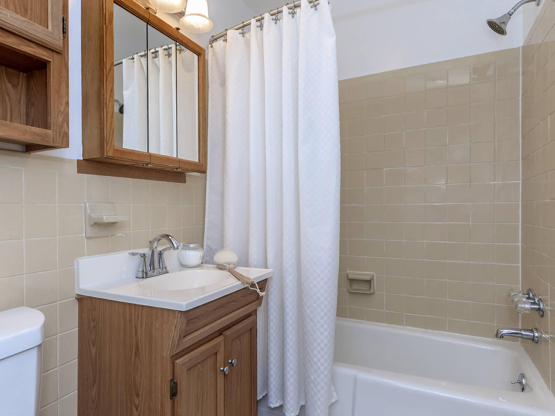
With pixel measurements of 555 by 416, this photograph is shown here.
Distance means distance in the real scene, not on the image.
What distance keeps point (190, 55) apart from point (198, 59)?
2.6 inches

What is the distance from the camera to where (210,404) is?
1294mm

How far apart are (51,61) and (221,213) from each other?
46.3 inches

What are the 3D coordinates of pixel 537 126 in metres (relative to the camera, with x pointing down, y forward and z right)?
(-0.37, 1.81, 1.19)

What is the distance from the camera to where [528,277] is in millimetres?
1983

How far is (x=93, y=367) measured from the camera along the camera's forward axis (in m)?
1.22

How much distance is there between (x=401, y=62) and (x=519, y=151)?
866mm

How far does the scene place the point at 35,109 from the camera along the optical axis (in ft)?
3.39

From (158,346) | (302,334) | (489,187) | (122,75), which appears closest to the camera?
(158,346)

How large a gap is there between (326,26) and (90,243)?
4.64 ft

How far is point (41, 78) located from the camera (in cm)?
103

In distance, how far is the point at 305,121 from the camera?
170 centimetres

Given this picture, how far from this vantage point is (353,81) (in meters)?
2.54

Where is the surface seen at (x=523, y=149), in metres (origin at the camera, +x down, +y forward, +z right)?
(-0.32, 2.11, 1.32)

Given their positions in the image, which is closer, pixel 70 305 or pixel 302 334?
pixel 70 305

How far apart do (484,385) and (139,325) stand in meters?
1.92

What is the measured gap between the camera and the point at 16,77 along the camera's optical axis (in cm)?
104

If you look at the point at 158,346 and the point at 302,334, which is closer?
the point at 158,346

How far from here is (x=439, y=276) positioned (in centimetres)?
231

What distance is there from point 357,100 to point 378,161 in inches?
17.7

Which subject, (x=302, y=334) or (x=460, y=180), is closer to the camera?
(x=302, y=334)

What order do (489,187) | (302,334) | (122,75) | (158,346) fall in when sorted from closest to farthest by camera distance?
(158,346) → (122,75) → (302,334) → (489,187)

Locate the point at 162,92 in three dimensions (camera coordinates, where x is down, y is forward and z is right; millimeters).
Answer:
(-541, 1612, -542)
